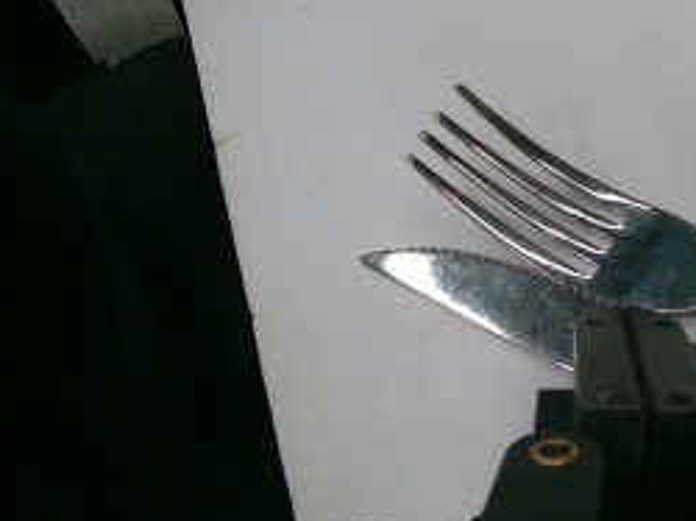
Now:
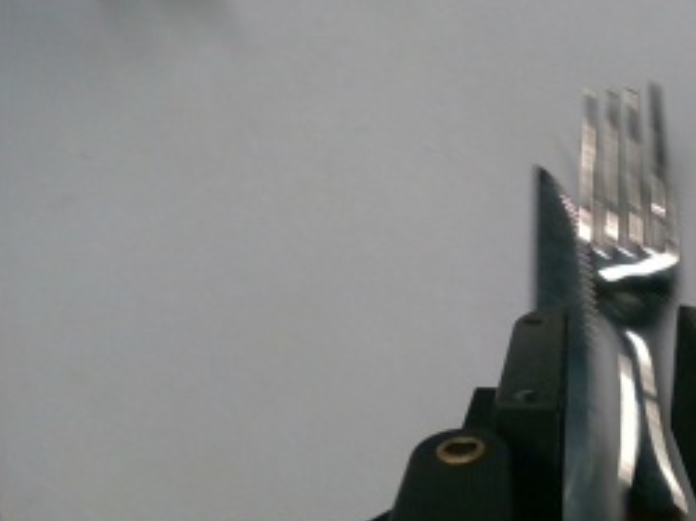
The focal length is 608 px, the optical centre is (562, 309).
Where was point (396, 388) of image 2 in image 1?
[694, 205]
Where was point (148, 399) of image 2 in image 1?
[405, 204]
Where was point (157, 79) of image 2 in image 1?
out of view
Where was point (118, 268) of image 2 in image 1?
[361, 76]
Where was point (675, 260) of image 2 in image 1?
moved
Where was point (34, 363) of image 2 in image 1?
[279, 164]
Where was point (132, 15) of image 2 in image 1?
out of view
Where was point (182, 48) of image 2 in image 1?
out of view
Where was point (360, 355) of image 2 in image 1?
[646, 169]
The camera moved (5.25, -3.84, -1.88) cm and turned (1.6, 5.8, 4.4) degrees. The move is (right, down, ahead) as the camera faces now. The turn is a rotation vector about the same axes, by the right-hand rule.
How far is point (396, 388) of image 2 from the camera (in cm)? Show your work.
Match in image 1: (694, 205)
Lens distortion: small
With the camera's turn undone = (694, 205) rotated by (-1.6, -5.8, -4.4) degrees = (623, 217)
Disparity in x = 623 - 396 = 227 px
Pixels from centre = 623 - 562 = 61 px
Depth = (focal length * move right - pixels from centre * move ahead) / disparity = (608 * 5.25 - 61 * (-1.88)) / 227 = (3192 - (-114.68)) / 227 = 3306.68 / 227 = 14.6 cm
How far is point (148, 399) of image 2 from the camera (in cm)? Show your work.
Match in image 1: (405, 204)
Lens distortion: small
With the camera's turn undone = (405, 204) rotated by (-1.6, -5.8, -4.4) degrees = (331, 233)
Disparity in x = 331 - 148 = 183 px
Pixels from centre = 331 - 562 = -231 px
Depth = (focal length * move right - pixels from centre * move ahead) / disparity = (608 * 5.25 - (-231) * (-1.88)) / 183 = (3192 - 434.28) / 183 = 2757.72 / 183 = 15.1 cm
